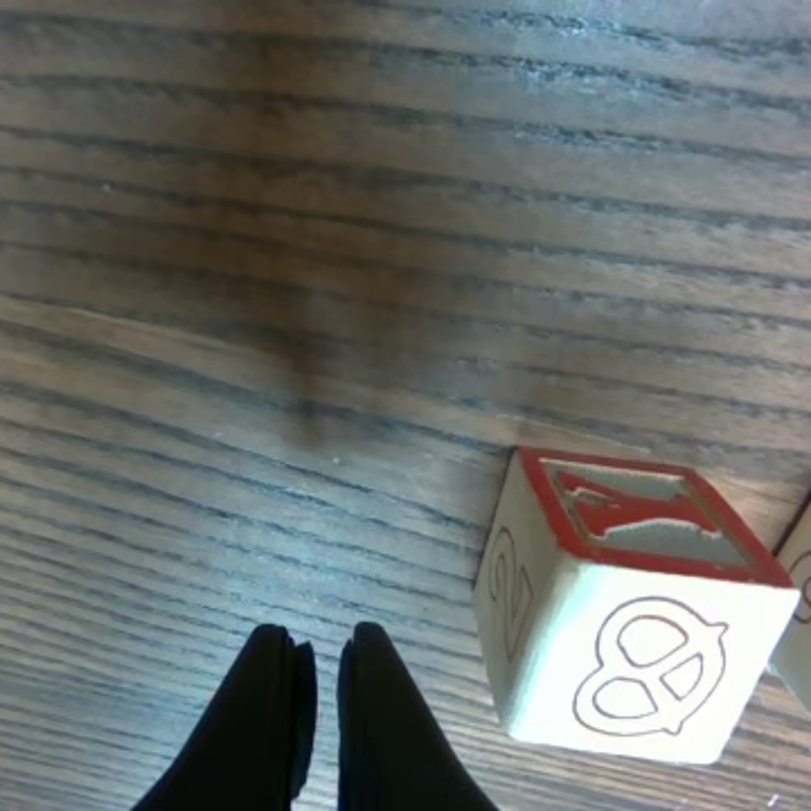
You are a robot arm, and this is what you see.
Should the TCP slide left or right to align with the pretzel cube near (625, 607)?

Right

